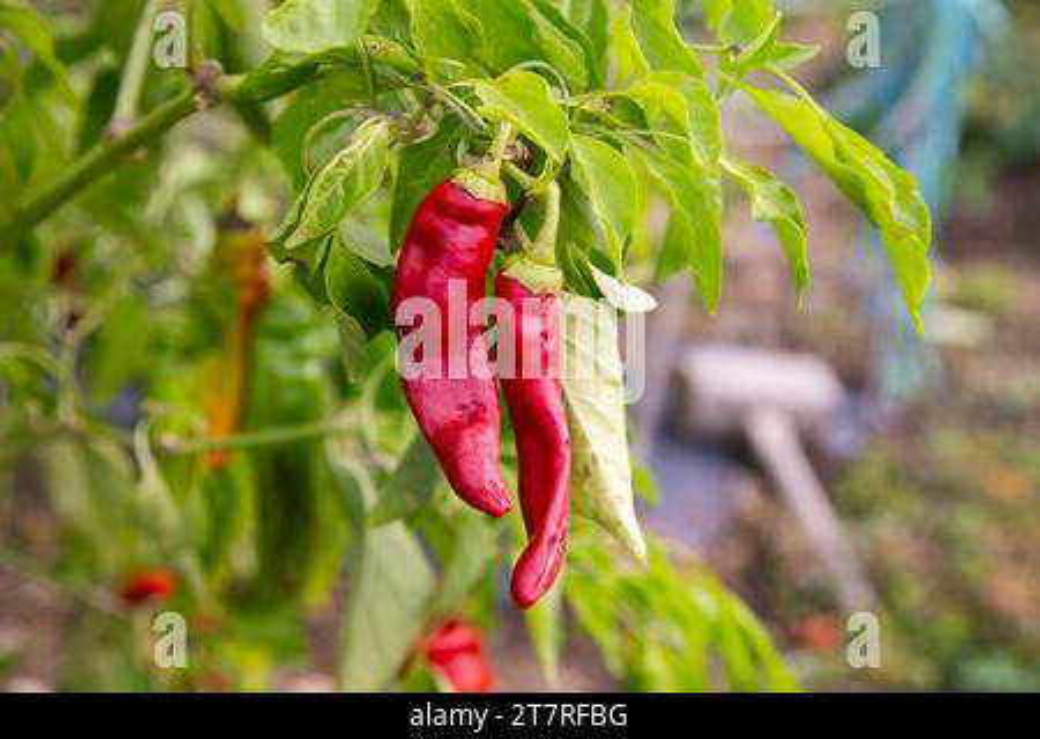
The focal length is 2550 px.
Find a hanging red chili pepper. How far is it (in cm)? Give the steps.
Position in the image: (537, 405)
Edge pixels: (541, 594), (551, 188)
Span in the image = √((551 - 541)² + (594 - 188)²) = 406 px
Actual span ≈ 11.5 cm
Depth = focal length × actual span / span in the image = 2550 × 11.5 / 406 = 72.2 cm
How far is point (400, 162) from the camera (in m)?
0.76
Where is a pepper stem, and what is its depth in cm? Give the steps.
Position in the image: (546, 229)
Edge pixels: (541, 262), (553, 181)
Span in the image = √((553 - 541)² + (262 - 181)²) = 82 px
Actual span ≈ 2.3 cm
Depth = focal length × actual span / span in the image = 2550 × 2.3 / 82 = 71.5 cm
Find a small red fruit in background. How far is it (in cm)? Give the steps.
Position in the image: (458, 657)
Edge pixels: (437, 626), (484, 691)
Span in the image = √((484 - 437)² + (691 - 626)²) = 80 px
Actual span ≈ 3.4 cm
Depth = focal length × actual span / span in the image = 2550 × 3.4 / 80 = 108.4 cm
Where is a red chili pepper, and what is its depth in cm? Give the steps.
Position in the image: (468, 391)
Edge pixels: (449, 178), (468, 502)
Span in the image = √((468 - 449)² + (502 - 178)²) = 325 px
Actual span ≈ 9.2 cm
Depth = focal length × actual span / span in the image = 2550 × 9.2 / 325 = 72.2 cm
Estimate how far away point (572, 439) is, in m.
0.73
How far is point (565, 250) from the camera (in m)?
0.75
